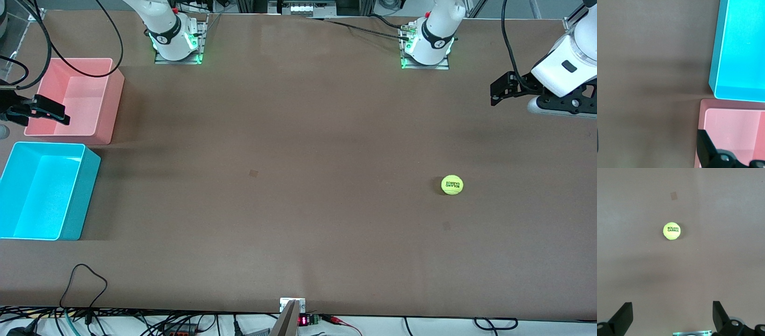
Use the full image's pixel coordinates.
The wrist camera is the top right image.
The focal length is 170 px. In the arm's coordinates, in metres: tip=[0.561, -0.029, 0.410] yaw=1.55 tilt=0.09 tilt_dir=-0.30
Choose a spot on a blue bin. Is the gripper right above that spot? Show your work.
Blue bin: at (718, 54)
Spot straight below the gripper: (658, 65)
Gap right in the picture ≈ 0.173 m
Gap up in the picture ≈ 0.045 m
Picture right, in the arm's axes = (cos(yaw), sin(yaw)) = (cos(1.55), sin(1.55)) = (0.021, 1.000)
Picture up, in the arm's axes = (-sin(yaw), cos(yaw)) = (-1.000, 0.021)
Move = gap right * picture right + gap up * picture up = 0.173 * (0.021, 1.000) + 0.045 * (-1.000, 0.021) = (-0.041, 0.174) m
New position = tip + move = (0.561, -0.029) + (-0.041, 0.174) = (0.520, 0.145) m
Distance to move = sqrt((-0.041)^2 + 0.174^2) = 0.179 m
Lined up (within 0.02 m)? 0.179 >= 0.02, so no
